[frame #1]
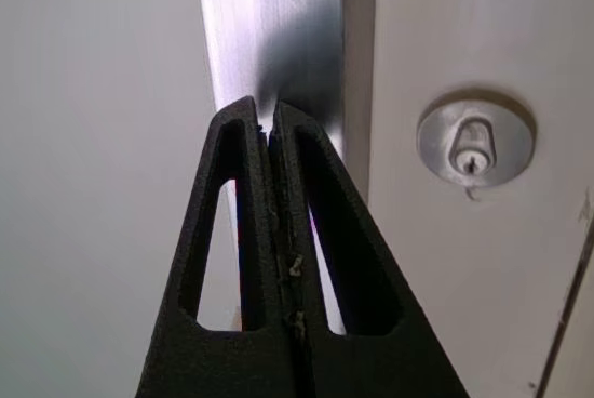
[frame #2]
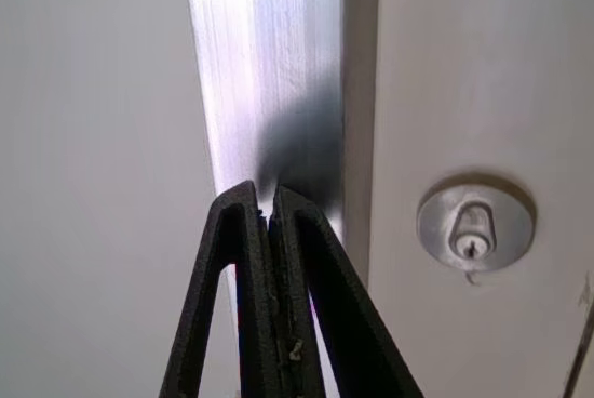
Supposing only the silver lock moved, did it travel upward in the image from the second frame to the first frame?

yes

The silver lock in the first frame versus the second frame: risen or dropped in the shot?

risen

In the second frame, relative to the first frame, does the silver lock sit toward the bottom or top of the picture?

bottom

